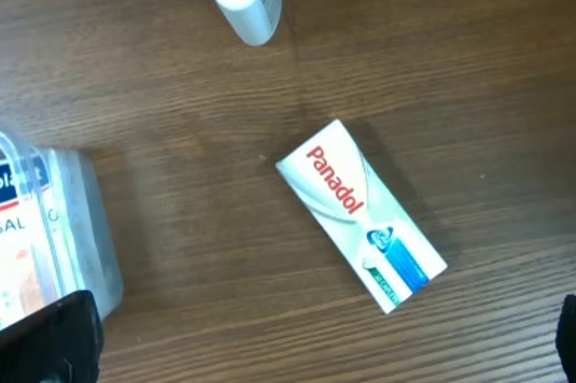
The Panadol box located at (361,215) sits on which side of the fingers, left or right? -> right
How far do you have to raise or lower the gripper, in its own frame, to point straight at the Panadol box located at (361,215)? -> down by 0.096 m
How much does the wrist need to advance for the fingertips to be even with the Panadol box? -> 0.183 m
